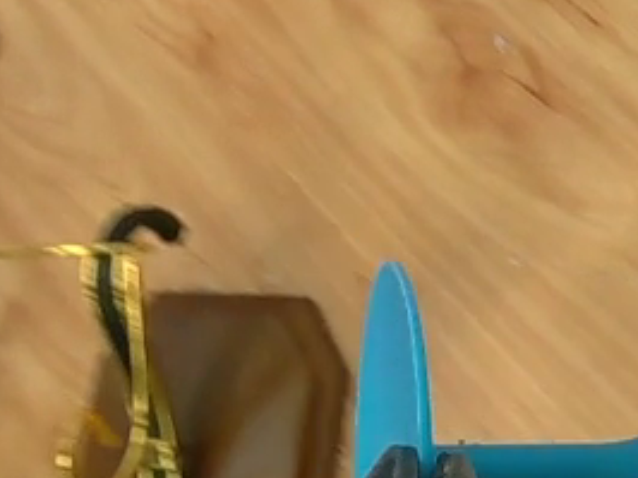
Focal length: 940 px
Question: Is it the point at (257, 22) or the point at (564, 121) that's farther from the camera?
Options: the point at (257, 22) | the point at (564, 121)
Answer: the point at (257, 22)

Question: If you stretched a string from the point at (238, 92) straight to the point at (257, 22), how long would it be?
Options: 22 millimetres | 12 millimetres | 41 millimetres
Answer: 41 millimetres

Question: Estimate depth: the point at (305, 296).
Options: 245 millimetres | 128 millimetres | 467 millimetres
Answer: 467 millimetres

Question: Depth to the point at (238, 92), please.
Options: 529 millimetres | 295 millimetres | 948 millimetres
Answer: 529 millimetres

